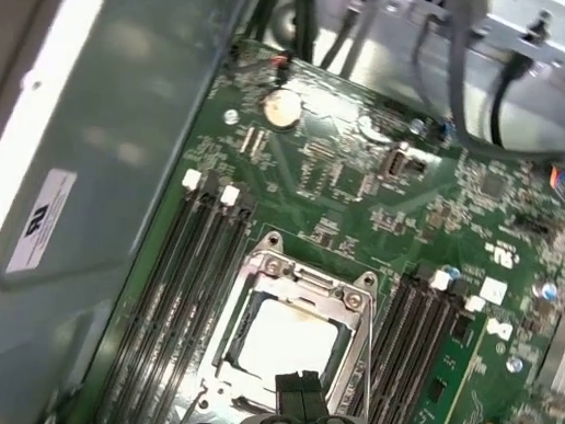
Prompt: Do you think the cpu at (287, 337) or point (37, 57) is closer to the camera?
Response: point (37, 57)

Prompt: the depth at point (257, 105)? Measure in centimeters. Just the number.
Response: 23.4

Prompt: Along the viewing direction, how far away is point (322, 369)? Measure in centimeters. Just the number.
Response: 22.2

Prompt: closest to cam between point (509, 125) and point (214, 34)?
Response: point (214, 34)

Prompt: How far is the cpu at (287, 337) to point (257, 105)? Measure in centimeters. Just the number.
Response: 12.3

